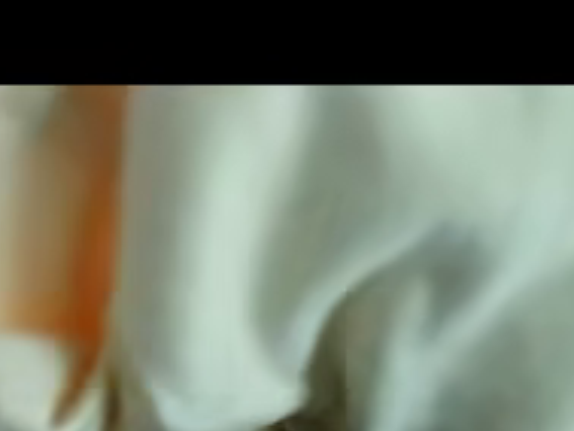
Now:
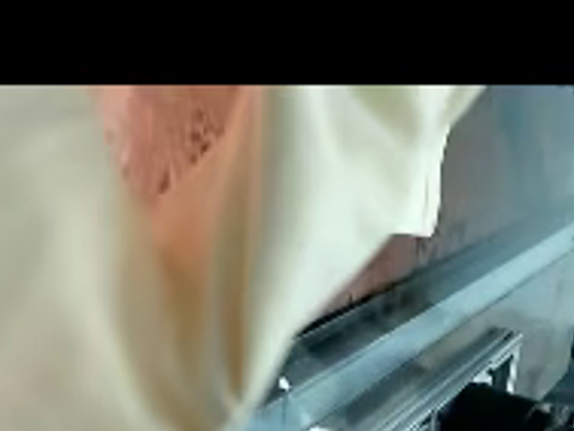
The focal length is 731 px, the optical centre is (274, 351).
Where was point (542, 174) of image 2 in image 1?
out of view
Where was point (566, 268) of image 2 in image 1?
out of view
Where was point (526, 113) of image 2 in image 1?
out of view
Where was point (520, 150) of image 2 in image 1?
out of view
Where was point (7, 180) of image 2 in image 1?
out of view
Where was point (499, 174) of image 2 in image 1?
out of view
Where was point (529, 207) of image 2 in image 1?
out of view
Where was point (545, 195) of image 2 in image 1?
out of view
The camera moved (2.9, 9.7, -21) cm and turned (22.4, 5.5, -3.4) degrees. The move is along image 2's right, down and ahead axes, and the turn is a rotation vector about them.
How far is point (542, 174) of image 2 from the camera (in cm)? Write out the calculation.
In image 1: out of view, so can't triangulate
Depth ≈ 85.8 cm
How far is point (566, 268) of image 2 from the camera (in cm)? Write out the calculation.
In image 1: out of view, so can't triangulate
Depth ≈ 100.3 cm
